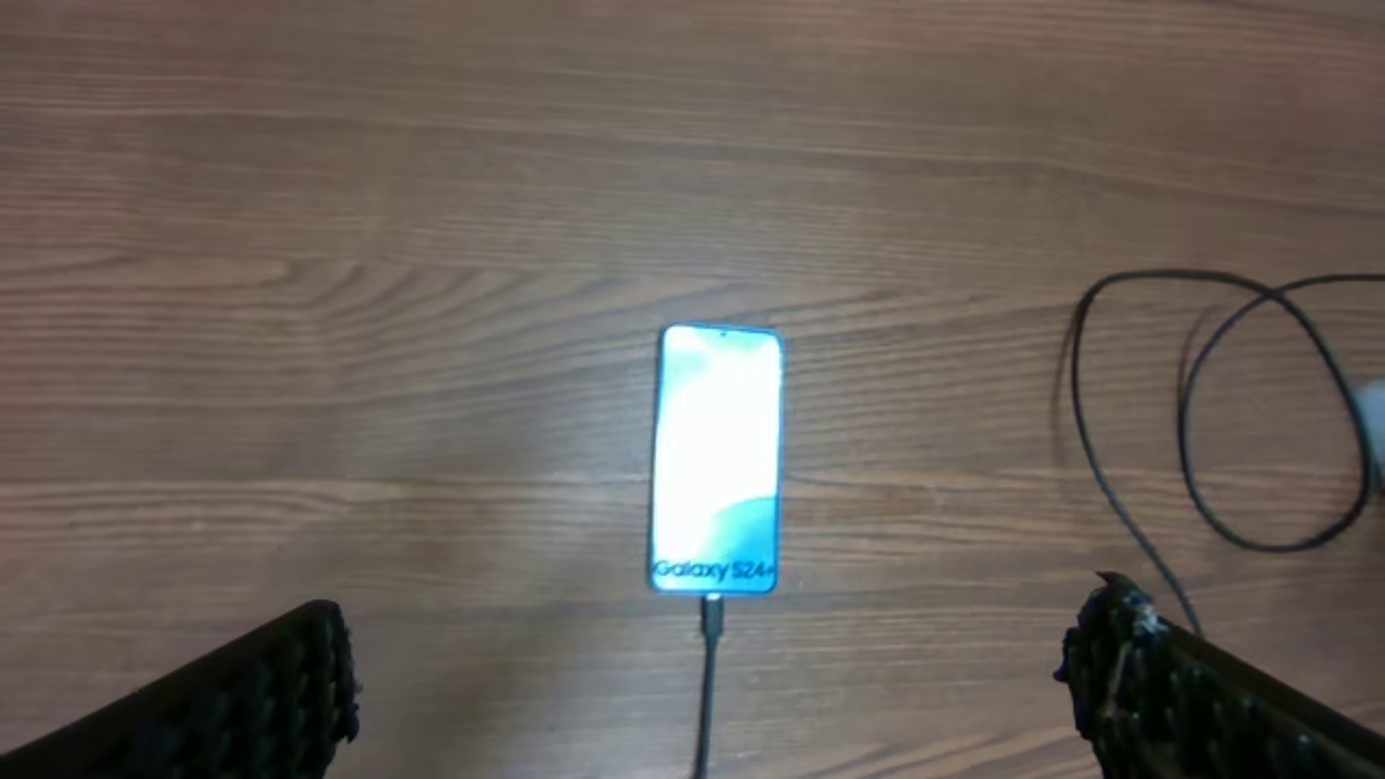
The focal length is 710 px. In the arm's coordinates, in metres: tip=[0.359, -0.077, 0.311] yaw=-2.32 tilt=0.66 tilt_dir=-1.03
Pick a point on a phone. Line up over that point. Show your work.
Phone: at (719, 418)
Spot straight below the gripper: (571, 545)
Gap right in the image ≈ 0.083 m
Gap up in the image ≈ 0.075 m
Image right, in the arm's axes = (cos(yaw), sin(yaw)) = (cos(-2.32), sin(-2.32)) = (-0.681, -0.732)
Image up, in the arm's axes = (-sin(yaw), cos(yaw)) = (0.732, -0.681)
Move = gap right × image right + gap up × image up = 0.083 × (-0.681, -0.732) + 0.075 × (0.732, -0.681) = (-0.002, -0.112) m
Target = tip + move = (0.359, -0.077) + (-0.002, -0.112) = (0.357, -0.189) m
Length of the move = √((-0.002)² + (-0.112)²) = 0.112 m
Lined up before the move (within 0.02 m)? 0.112 ≥ 0.02, so no
